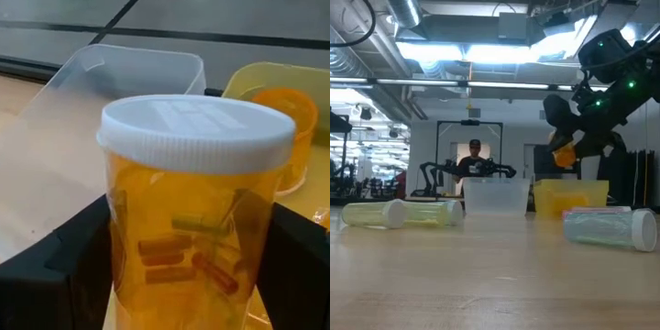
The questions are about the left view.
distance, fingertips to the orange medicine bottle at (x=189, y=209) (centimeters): 4.1
